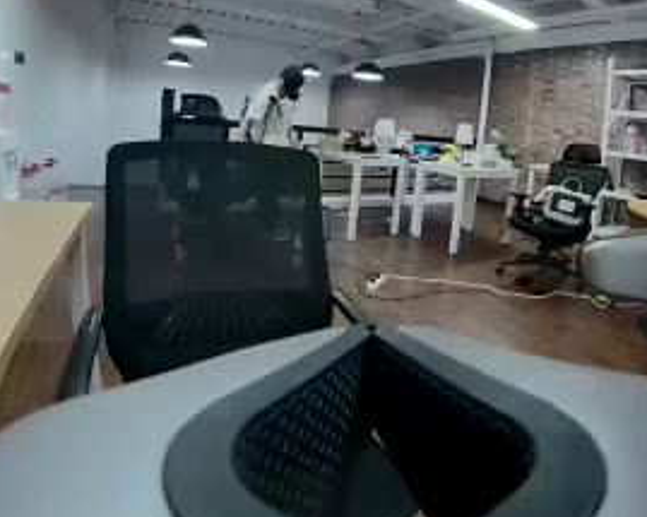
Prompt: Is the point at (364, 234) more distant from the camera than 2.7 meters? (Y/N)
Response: Y

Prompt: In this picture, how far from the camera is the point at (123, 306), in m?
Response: about 0.719 meters

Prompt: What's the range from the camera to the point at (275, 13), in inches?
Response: about 166.0 inches

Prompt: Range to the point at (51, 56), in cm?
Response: about 274.7 centimeters

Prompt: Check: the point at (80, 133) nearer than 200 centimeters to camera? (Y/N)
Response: N

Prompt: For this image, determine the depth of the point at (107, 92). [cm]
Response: about 445.1 centimeters

